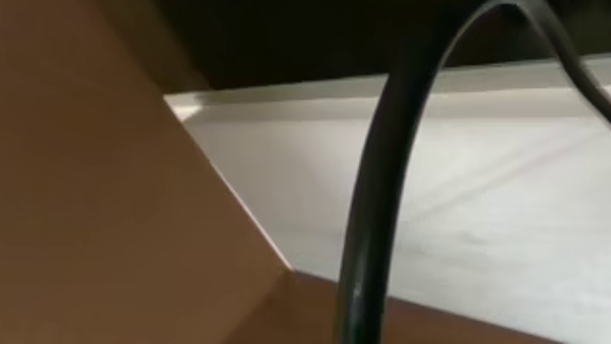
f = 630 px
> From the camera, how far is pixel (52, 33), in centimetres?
around 94.9 centimetres
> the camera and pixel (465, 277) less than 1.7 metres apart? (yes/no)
yes
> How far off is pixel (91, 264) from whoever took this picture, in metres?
around 1.001 metres
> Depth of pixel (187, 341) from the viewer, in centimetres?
around 111.1 centimetres
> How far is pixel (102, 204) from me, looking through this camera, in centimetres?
around 100.5 centimetres
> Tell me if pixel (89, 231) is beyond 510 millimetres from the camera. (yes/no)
yes
